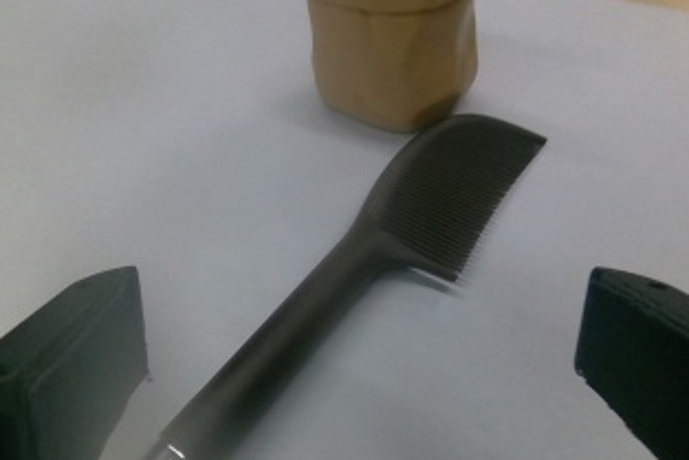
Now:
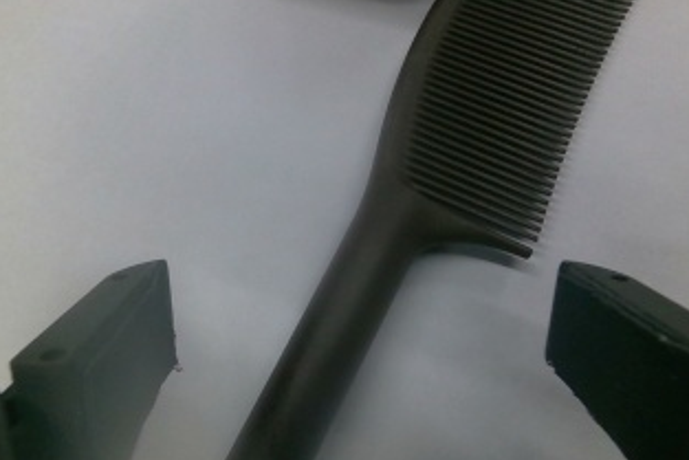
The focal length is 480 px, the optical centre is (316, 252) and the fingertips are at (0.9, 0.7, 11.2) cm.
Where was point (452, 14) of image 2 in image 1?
[421, 146]
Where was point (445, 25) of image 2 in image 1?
[416, 151]
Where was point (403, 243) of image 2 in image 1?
[366, 266]
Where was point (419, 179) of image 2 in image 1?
[390, 224]
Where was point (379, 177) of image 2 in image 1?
[361, 221]
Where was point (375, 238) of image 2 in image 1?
[346, 260]
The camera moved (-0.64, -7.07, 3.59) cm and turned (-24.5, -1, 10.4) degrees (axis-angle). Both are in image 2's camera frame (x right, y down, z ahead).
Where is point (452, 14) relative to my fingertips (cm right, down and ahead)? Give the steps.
In image 1: (421, 146)
Lens distortion: small
With the camera's turn undone = (421, 146) rotated by (24.5, 1, -10.4) degrees = (408, -134)
Disparity in y = -134 − 14 = -148 px
Pixels from centre = -134 − 252 = -386 px
Depth = (focal length × move down − pixels from centre × move ahead) ÷ disparity = (480 × (-7.07) − (-386) × 3.59) ÷ (-148) = (-3393.6 − (-1385.74)) ÷ (-148) = -2007.86 ÷ (-148) = 13.6 cm
Right of the camera = (x − centre x) × depth ÷ focal length = (452 − 316) × 13.6 ÷ 480 = 3.9 cm
Down from the camera = (y − centre y) × depth ÷ focal length = (14 − 252) × 13.6 ÷ 480 = -6.7 cm
Offset = (right, down, depth) − fingertips = (3.9, -6.7, 13.6) − (0.9, 0.7, 11.2) = (3.0, -7.4, 2.4) cm
Between the fingers? no
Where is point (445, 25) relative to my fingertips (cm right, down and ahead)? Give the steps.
In image 1: (416, 151)
Lens distortion: small
With the camera's turn undone = (416, 151) rotated by (24.5, 1, -10.4) degrees = (402, -125)
Disparity in y = -125 − 25 = -150 px
Pixels from centre = -125 − 252 = -377 px
Depth = (focal length × move down − pixels from centre × move ahead) ÷ disparity = (480 × (-7.07) − (-377) × 3.59) ÷ (-150) = (-3393.6 − (-1353.43)) ÷ (-150) = -2040.17 ÷ (-150) = 13.6 cm
Right of the camera = (x − centre x) × depth ÷ focal length = (445 − 316) × 13.6 ÷ 480 = 3.7 cm
Down from the camera = (y − centre y) × depth ÷ focal length = (25 − 252) × 13.6 ÷ 480 = -6.4 cm
Offset = (right, down, depth) − fingertips = (3.7, -6.4, 13.6) − (0.9, 0.7, 11.2) = (2.8, -7.1, 2.4) cm
Between the fingers? no
